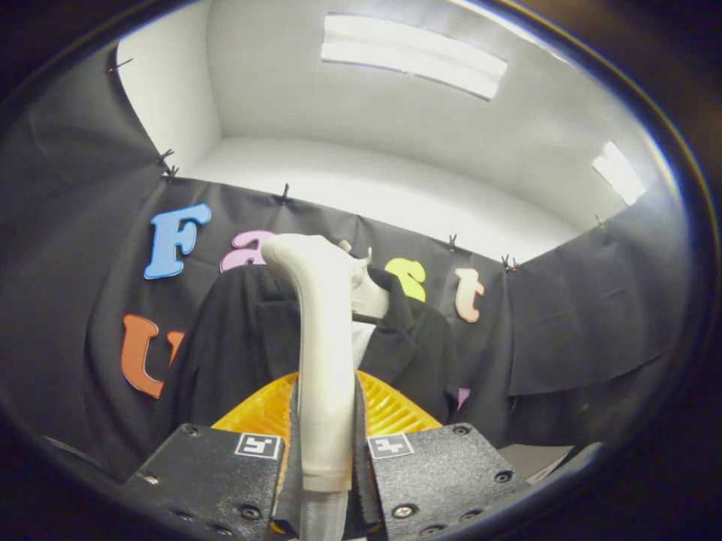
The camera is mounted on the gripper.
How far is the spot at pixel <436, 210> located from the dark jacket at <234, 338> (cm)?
~152 centimeters.
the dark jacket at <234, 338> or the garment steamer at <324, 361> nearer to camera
The garment steamer.
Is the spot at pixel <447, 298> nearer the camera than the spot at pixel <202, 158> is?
Yes.
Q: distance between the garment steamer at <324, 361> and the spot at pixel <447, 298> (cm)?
~91 centimeters.
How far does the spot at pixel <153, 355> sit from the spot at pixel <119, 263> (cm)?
~40 centimeters.
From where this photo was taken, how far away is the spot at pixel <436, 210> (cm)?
~153 centimeters.
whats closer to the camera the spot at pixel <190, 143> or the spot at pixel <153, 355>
The spot at pixel <153, 355>.
